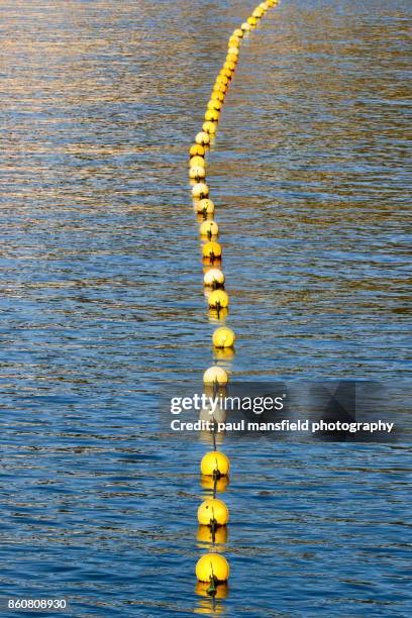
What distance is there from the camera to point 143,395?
30.1 metres

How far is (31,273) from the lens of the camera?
39.5 meters

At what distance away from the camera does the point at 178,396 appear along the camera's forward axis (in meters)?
30.1

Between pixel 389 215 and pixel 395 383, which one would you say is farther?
pixel 389 215

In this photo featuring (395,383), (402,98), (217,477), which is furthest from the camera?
(402,98)

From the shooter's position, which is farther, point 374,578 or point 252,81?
point 252,81

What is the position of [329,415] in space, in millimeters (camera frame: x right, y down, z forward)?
(2339, 2015, 29094)

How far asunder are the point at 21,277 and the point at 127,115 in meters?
25.2

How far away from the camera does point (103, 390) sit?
30.4m

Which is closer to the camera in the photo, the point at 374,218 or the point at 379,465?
the point at 379,465

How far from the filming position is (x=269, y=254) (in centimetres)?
4106

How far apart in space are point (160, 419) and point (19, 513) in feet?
16.1

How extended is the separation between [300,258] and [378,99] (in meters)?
26.8

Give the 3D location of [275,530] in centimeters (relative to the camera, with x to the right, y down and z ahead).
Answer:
(108, 346, 2405)

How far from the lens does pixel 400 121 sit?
60906mm

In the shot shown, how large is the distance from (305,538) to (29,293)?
1556 cm

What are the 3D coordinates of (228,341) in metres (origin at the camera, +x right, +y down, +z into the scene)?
(0.49, 0.70, 33.03)

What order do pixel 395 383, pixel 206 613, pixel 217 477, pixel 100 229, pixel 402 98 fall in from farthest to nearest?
1. pixel 402 98
2. pixel 100 229
3. pixel 395 383
4. pixel 217 477
5. pixel 206 613

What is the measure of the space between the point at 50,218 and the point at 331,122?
1840 cm

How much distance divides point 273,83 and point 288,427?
44423mm

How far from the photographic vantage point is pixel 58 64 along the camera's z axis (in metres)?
77.9

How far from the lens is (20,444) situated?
1081 inches

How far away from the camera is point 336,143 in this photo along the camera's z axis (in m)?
56.5
